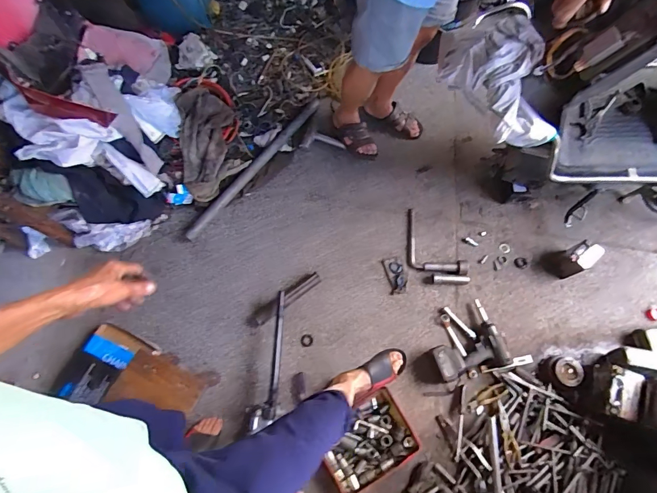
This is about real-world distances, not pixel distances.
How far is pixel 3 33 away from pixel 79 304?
1135mm

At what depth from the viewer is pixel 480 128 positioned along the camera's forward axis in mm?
1528

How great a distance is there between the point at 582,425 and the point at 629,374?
0.204 m

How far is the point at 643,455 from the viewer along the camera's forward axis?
1002 mm

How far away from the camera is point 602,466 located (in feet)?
3.480

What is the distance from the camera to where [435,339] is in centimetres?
127.1

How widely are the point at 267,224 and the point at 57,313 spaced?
0.968 metres

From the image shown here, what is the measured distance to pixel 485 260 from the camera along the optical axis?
1.372m

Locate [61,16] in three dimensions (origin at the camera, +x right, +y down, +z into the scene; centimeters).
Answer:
(-87.9, -75.6, 121.9)

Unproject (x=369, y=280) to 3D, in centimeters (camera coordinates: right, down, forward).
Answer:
(14.8, 12.5, 134.8)

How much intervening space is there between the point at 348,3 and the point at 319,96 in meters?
0.501

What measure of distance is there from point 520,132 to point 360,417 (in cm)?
93.7

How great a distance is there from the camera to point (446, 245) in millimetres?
1393

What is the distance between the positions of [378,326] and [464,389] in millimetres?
336

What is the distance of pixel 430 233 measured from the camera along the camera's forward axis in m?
1.408

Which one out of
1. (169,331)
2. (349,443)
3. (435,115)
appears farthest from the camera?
(435,115)

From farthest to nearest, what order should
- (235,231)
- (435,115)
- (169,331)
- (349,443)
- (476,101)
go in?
1. (435,115)
2. (235,231)
3. (169,331)
4. (349,443)
5. (476,101)

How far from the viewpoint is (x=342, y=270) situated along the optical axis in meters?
1.369

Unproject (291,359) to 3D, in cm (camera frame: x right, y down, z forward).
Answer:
(-12.4, 37.7, 123.9)

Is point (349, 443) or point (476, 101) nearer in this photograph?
point (476, 101)

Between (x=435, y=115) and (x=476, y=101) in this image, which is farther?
(x=435, y=115)

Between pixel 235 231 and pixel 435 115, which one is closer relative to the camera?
pixel 235 231

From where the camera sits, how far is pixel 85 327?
121.0 centimetres
